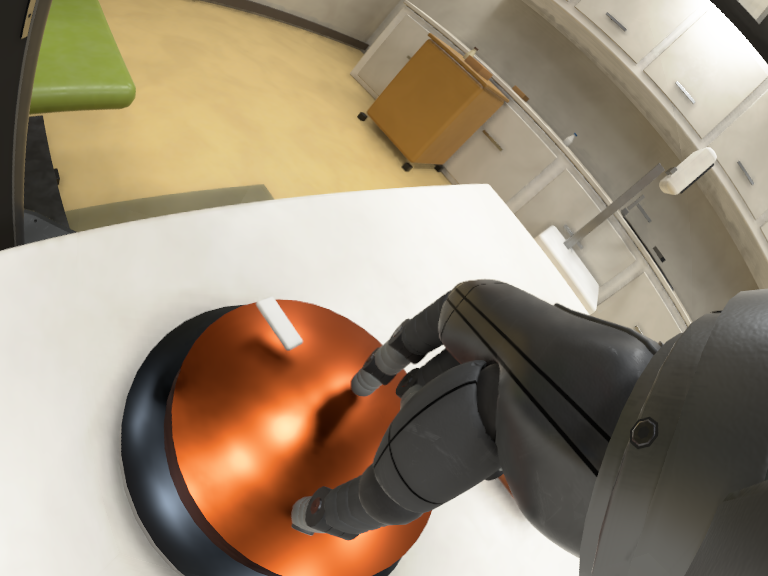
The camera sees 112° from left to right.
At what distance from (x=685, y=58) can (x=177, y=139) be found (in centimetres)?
323.1

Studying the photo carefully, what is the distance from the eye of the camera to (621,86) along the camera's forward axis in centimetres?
275.3

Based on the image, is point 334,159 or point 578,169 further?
point 578,169

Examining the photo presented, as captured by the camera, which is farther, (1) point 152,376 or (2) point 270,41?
(2) point 270,41

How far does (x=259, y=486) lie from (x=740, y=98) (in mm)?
3363

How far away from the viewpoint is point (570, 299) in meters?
0.73

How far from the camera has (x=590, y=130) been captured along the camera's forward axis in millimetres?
3228

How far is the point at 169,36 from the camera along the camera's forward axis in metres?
1.79

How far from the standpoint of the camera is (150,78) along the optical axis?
57.95 inches

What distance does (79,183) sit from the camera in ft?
3.17

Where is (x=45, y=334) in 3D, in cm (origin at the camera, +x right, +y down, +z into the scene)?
(-17.1, 2.3, 14.5)

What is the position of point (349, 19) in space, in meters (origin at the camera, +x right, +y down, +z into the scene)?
(-0.388, -3.019, 3.687)

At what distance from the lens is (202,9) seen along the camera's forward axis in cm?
231.2

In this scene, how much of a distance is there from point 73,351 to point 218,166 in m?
1.49

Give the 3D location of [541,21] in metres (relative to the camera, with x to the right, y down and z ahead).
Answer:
(1.601, -2.710, 3.124)

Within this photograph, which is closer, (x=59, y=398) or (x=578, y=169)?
(x=59, y=398)

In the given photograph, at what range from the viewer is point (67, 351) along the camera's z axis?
5.91 inches

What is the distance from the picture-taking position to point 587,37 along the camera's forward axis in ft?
7.84

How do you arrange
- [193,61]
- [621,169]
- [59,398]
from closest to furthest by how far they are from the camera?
1. [59,398]
2. [193,61]
3. [621,169]

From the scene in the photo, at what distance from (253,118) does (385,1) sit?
3.16 metres

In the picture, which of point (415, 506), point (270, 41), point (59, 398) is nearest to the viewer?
point (415, 506)

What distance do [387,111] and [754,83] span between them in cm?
281.0

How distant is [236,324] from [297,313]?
3.5 cm
